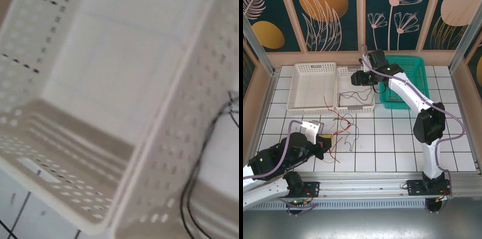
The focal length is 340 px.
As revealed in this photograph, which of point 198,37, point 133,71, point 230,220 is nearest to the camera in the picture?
point 198,37

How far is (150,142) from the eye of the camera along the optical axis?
25.9 centimetres

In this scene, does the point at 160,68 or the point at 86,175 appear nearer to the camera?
the point at 160,68

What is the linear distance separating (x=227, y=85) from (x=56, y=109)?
0.770ft

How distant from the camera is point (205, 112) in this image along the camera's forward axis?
297 mm

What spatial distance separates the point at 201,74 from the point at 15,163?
0.207m

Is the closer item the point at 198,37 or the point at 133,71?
the point at 198,37

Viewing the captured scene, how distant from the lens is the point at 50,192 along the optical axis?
1.023 ft

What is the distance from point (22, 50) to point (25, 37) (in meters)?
0.017

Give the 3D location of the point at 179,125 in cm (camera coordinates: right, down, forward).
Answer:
(4.8, 0.5, 27.5)

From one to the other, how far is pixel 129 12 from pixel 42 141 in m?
0.195

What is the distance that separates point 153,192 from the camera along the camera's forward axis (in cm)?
27.9

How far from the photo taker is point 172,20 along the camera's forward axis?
375mm

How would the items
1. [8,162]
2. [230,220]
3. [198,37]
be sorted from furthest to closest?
[8,162] > [230,220] > [198,37]

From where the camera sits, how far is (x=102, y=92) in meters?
0.414

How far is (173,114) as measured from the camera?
0.868ft

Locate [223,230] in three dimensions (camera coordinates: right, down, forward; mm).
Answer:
(91, 97, 285)

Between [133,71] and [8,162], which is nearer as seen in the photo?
[8,162]

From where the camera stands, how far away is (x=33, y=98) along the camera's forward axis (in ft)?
1.571

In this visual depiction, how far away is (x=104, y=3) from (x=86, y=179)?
0.224 m

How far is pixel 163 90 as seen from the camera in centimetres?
36.0

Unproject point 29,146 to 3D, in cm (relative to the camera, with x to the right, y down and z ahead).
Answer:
(-10.9, 3.4, 43.6)

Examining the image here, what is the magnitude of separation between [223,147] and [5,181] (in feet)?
1.033
